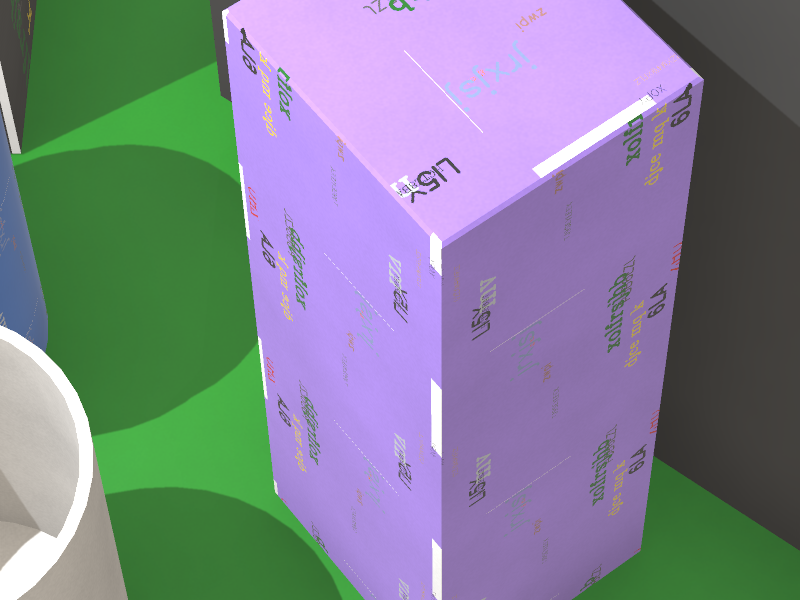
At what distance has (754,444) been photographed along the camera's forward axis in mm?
680

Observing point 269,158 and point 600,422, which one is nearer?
point 269,158

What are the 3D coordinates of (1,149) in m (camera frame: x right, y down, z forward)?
(-0.097, -0.036, 0.659)

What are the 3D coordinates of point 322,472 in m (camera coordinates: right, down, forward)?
(-0.019, 0.042, 0.666)

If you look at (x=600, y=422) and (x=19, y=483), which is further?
(x=19, y=483)

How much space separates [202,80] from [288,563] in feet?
0.521

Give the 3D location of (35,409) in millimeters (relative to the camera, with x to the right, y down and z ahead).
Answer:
(-86, 26, 643)

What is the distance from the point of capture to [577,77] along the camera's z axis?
53.3 centimetres

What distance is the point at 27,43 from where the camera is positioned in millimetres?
787

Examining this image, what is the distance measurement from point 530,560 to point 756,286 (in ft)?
0.294

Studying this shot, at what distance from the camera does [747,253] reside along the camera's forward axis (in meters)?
0.619

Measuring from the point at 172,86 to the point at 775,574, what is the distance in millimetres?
227

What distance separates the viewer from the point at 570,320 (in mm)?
574

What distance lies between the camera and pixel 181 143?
30.59 inches

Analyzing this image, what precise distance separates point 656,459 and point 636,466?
6.1 cm

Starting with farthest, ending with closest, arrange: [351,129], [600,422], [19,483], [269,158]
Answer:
[19,483] → [600,422] → [269,158] → [351,129]

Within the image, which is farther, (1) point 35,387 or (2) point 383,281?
(1) point 35,387

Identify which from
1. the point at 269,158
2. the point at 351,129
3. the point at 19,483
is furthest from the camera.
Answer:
the point at 19,483

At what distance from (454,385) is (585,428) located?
7.0cm

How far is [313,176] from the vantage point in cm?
55.1

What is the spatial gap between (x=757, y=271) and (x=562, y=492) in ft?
0.231

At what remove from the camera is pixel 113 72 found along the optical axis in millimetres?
791

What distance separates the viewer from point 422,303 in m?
0.538
